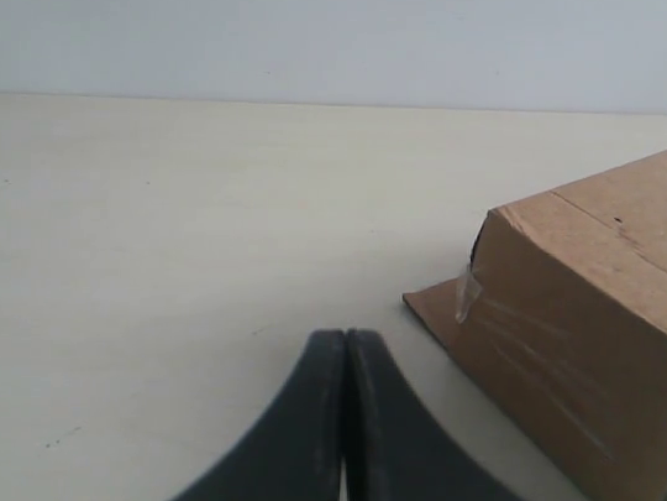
Prompt: Which is closest to the camera between point (231, 344) and point (315, 210)?
Response: Point (231, 344), I think.

Prompt: Which is closest to the camera between point (188, 313) and point (331, 82)?
Response: Point (188, 313), I think.

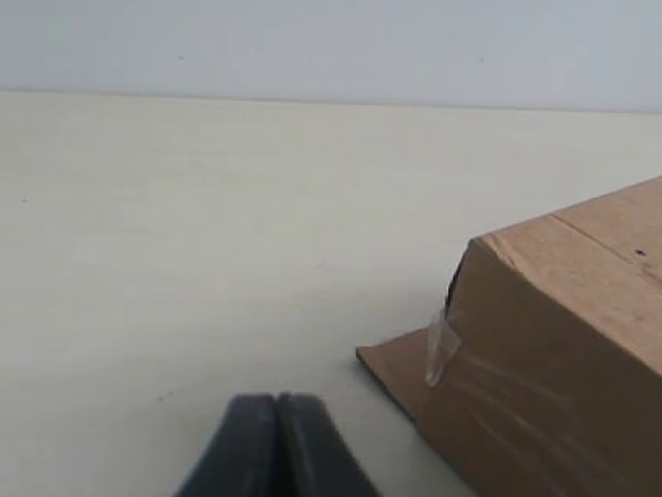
Prompt: Which is closest to the camera between point (643, 209) and point (504, 26)?
Response: Point (643, 209), I think.

Prompt: Which is closest to the camera between point (20, 62) and point (593, 313)?
Response: Point (593, 313), I think.

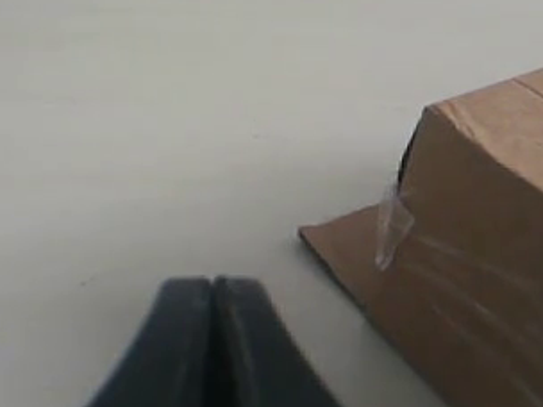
Prompt: Which is closest to the camera between point (211, 402) and point (99, 306)?
Response: Point (211, 402), I think.

Prompt: Which is closest to the camera between point (65, 361) and point (115, 140)?
Response: Point (65, 361), I think.

